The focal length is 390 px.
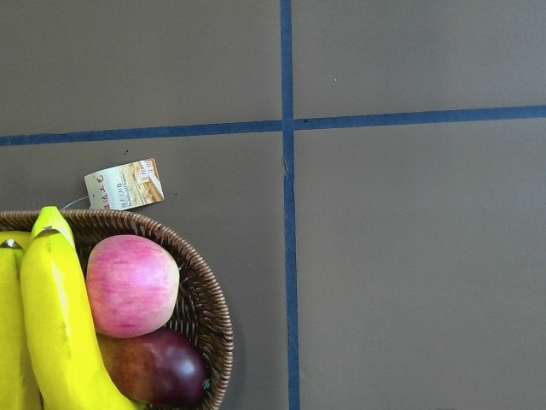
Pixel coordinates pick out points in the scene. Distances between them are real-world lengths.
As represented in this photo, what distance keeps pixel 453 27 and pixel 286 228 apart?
8.88 inches

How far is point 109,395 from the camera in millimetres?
290

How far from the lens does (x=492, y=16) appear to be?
0.331 m

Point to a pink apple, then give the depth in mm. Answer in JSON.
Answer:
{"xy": [131, 284], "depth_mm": 295}

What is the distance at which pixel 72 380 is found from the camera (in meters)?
0.266

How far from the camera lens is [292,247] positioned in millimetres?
364

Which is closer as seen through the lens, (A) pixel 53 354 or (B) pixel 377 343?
(A) pixel 53 354

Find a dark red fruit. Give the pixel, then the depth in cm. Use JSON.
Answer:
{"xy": [158, 366], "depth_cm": 31.6}

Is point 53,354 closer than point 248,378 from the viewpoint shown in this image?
Yes

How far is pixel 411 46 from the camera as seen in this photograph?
0.342 m

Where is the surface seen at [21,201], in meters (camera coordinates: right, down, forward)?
(-0.257, -0.002, 0.401)

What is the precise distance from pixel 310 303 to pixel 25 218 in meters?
0.268

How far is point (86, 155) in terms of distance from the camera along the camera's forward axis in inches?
15.33

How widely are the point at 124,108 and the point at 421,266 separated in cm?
31.5

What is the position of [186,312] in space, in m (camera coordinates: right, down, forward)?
(-0.081, 0.100, 0.365)

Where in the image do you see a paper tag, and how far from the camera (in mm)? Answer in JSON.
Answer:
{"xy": [124, 184], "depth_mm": 375}

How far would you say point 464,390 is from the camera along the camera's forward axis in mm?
346

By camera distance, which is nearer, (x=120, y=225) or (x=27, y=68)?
(x=120, y=225)

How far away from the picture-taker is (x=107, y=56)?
1.256 ft

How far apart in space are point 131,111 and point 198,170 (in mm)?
88
